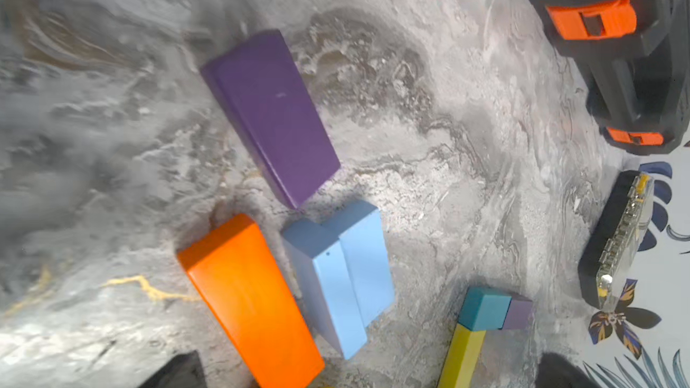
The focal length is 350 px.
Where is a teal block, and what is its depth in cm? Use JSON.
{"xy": [484, 309], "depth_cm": 29.2}
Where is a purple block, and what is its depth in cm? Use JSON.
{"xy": [255, 81], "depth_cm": 12.4}
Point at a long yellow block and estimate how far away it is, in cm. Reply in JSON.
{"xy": [466, 342], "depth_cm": 28.8}
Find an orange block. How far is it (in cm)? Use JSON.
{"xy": [230, 265], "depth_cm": 13.3}
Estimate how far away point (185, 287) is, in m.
0.137
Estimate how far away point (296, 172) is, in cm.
14.3
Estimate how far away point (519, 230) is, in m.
0.345
